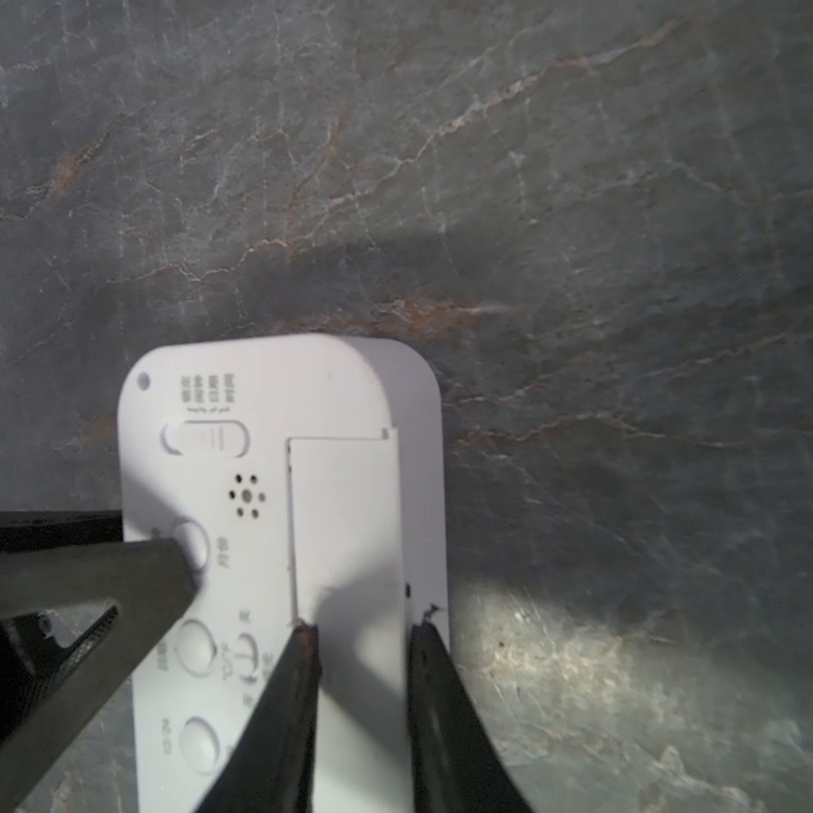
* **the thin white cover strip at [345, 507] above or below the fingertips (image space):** above
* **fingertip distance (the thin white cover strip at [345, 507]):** 30 mm
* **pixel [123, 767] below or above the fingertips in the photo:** below
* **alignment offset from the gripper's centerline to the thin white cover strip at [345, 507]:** 3 mm to the left / 29 mm up
